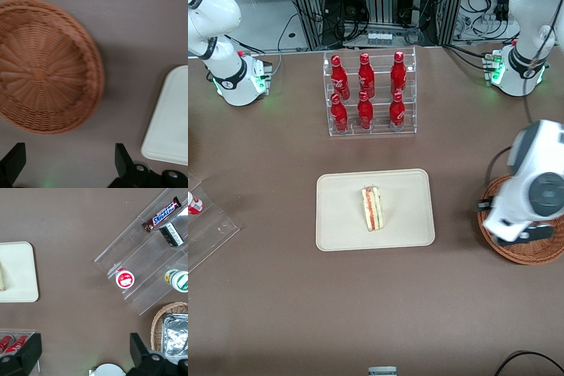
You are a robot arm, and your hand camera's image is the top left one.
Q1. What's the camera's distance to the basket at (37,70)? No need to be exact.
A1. about 35 centimeters

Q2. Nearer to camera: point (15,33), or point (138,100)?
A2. point (15,33)

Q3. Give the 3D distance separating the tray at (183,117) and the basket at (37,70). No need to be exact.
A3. about 37 centimeters

